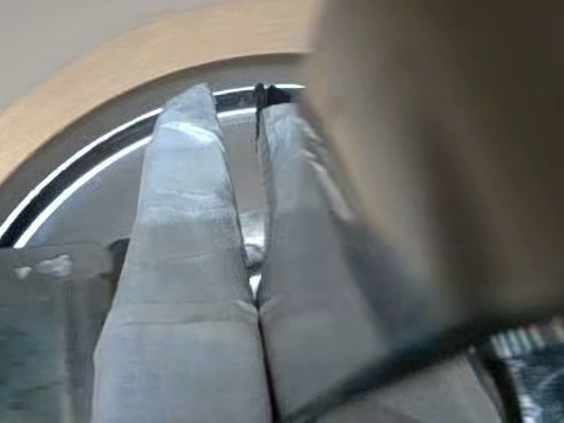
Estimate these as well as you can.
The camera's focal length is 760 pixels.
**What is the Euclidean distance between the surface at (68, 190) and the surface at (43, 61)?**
roughly 55 millimeters

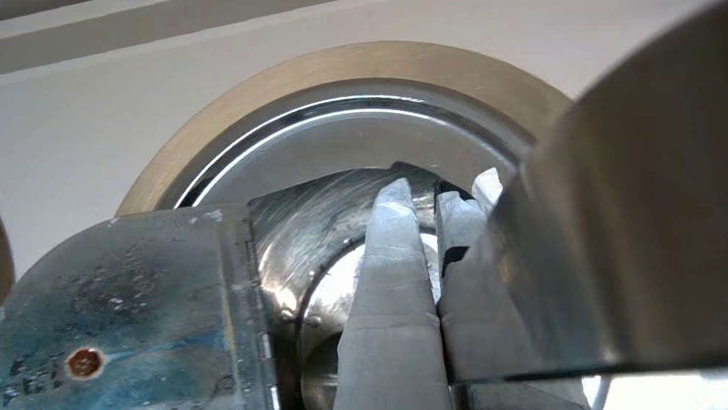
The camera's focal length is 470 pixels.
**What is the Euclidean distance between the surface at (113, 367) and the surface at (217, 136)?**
roughly 142 millimeters

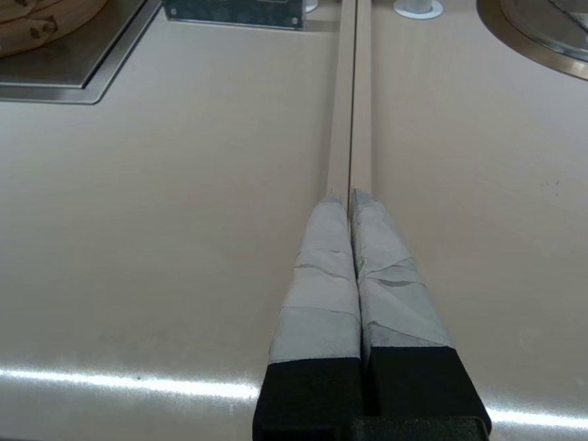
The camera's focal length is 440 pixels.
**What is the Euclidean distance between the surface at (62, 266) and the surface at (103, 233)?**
roughly 30 millimeters

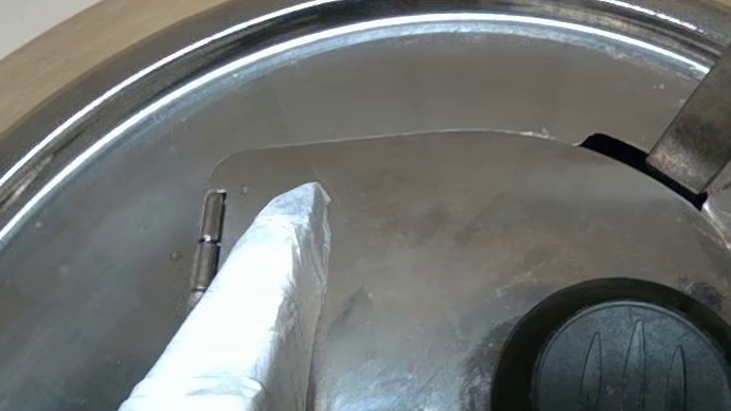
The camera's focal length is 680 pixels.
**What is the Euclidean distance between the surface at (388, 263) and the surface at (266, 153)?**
roughly 46 millimeters

